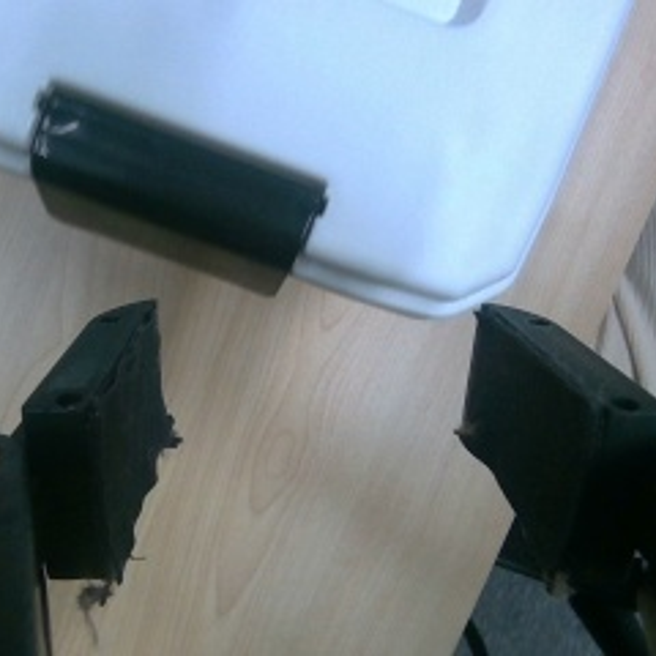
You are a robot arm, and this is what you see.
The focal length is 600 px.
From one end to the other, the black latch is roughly 0.067 m.
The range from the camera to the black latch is 0.138 m.
